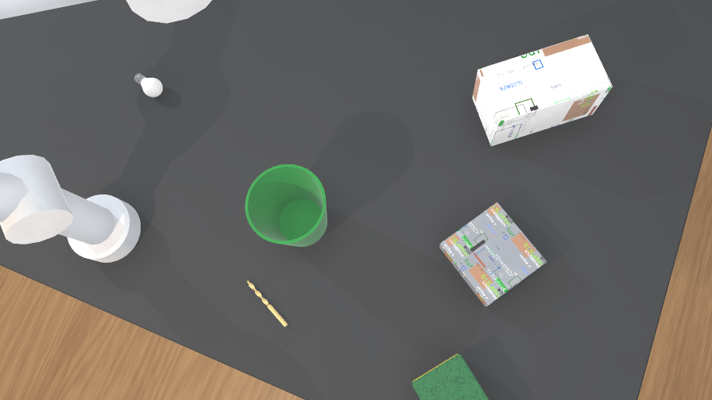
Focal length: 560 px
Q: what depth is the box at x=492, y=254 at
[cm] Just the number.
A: 59.7
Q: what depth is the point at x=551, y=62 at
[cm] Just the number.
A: 59.6
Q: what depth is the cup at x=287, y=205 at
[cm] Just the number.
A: 66.1
